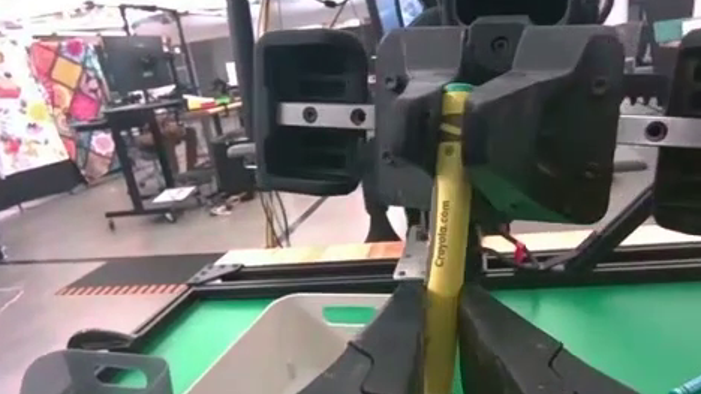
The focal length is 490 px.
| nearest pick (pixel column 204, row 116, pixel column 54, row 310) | Pixel column 54, row 310. |
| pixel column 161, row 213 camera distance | 4.38m. |
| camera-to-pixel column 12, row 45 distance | 5.14m. |
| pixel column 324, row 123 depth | 0.19m. |
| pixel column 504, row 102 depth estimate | 0.10m. |
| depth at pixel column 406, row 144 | 0.09m. |
